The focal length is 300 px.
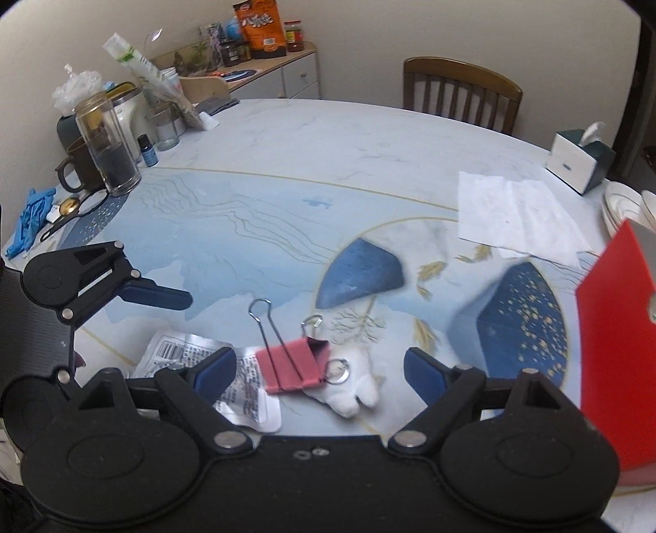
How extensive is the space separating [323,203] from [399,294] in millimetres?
150

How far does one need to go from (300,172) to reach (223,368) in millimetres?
333

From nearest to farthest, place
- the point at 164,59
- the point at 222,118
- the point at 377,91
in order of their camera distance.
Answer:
the point at 222,118
the point at 164,59
the point at 377,91

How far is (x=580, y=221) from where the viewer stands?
316mm

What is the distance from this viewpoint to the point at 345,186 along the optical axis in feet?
1.216

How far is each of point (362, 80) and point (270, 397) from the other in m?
1.239

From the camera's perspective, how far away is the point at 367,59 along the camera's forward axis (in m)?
0.962

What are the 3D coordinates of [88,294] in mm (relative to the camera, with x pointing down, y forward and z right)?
(9, 149, -143)

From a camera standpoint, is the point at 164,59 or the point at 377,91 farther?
the point at 377,91

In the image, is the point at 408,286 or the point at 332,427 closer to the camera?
the point at 332,427

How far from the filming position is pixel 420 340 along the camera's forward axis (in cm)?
23.7

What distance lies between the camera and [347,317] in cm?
25.5

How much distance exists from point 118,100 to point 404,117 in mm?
554

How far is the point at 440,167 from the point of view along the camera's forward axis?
1.286ft

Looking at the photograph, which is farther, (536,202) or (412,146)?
(412,146)

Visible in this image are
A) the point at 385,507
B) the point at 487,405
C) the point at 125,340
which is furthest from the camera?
the point at 125,340

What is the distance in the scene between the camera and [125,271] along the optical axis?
180 mm

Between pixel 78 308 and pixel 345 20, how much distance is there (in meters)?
1.263

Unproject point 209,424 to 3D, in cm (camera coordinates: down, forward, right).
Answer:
(3.3, 6.1, -2.6)

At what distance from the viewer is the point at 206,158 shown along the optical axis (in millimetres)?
456

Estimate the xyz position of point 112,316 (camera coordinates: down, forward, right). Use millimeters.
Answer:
(38, 269, -223)

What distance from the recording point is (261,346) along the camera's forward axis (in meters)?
0.242

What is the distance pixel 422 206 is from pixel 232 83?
0.662m
